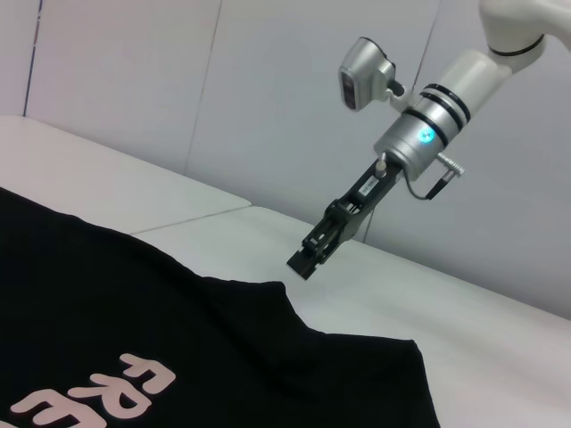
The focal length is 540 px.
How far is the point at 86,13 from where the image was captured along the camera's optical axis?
99.3cm

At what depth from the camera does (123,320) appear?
1.442 feet

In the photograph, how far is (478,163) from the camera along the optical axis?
786 millimetres

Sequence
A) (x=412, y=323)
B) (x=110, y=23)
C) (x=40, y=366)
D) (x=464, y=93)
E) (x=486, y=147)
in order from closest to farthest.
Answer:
(x=40, y=366), (x=464, y=93), (x=412, y=323), (x=486, y=147), (x=110, y=23)

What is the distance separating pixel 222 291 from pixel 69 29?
0.721 m

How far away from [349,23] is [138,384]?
64.4 centimetres

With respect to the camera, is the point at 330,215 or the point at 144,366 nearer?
the point at 144,366

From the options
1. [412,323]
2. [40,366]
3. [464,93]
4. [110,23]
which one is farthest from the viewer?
[110,23]

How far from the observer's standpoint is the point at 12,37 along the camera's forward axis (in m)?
0.998

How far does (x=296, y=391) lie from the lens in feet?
1.317

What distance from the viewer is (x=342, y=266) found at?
2.397 feet

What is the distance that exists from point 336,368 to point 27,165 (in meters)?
0.571

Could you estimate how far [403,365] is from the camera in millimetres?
463

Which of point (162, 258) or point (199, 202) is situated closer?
point (162, 258)

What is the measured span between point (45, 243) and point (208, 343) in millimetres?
214

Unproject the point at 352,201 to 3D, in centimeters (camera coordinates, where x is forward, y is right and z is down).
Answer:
(49.9, 6.8, -1.4)

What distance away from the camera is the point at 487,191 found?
2.576 ft

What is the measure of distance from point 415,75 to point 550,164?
22.4 cm

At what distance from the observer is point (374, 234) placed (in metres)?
0.863

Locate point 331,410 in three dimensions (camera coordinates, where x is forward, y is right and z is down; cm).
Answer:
(39.0, 3.7, 13.8)

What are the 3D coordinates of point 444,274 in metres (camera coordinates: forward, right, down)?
(0.801, 0.243, 0.084)

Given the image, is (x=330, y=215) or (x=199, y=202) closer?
(x=330, y=215)

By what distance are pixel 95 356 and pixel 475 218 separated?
0.593 m
